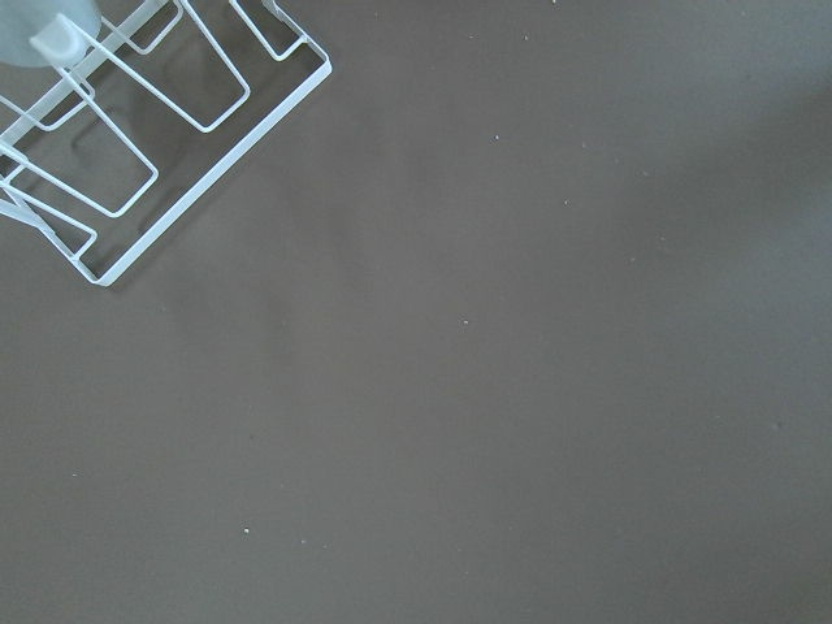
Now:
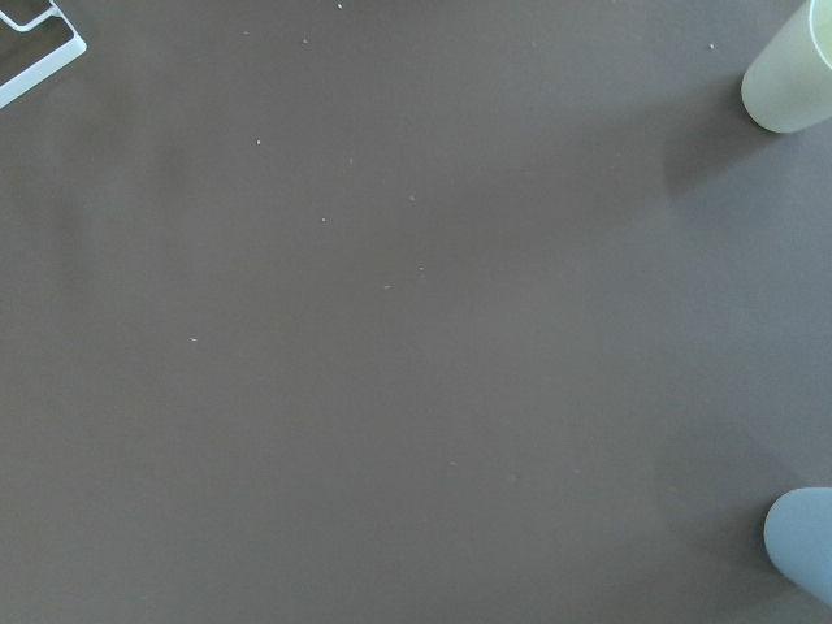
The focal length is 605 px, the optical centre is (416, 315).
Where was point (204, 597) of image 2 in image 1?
[504, 546]
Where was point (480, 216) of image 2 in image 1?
[711, 183]
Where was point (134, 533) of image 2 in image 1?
[436, 495]
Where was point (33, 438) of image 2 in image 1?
[338, 419]
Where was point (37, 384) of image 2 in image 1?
[335, 372]
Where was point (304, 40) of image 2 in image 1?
[525, 37]
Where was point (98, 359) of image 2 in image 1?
[383, 346]
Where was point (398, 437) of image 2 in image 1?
[659, 395]
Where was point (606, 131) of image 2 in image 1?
[823, 89]
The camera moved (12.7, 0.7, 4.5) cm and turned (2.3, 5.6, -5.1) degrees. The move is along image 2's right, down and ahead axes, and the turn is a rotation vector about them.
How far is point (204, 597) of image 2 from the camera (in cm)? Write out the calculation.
Match in image 1: (504, 546)
Lens distortion: small
With the camera's turn undone = (504, 546) rotated by (-2.3, -5.6, 5.1) degrees = (423, 577)
Parallax in x = 423 - 204 = 219 px
Pixels from centre = 423 - 416 = 7 px
Depth = (focal length × move right - pixels from centre × move ahead) / parallax = (605 × 12.7 - 7 × 4.5) / 219 = (7683.5 - 31.5) / 219 = 7652 / 219 = 34.9 cm
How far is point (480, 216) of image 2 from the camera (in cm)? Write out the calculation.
Match in image 1: (711, 183)
Lens distortion: small
With the camera's turn undone = (711, 183) rotated by (-2.3, -5.6, 5.1) degrees = (648, 236)
Parallax in x = 648 - 480 = 168 px
Pixels from centre = 648 - 416 = 232 px
Depth = (focal length × move right - pixels from centre × move ahead) / parallax = (605 × 12.7 - 232 × 4.5) / 168 = (7683.5 - 1044) / 168 = 6639.5 / 168 = 39.5 cm
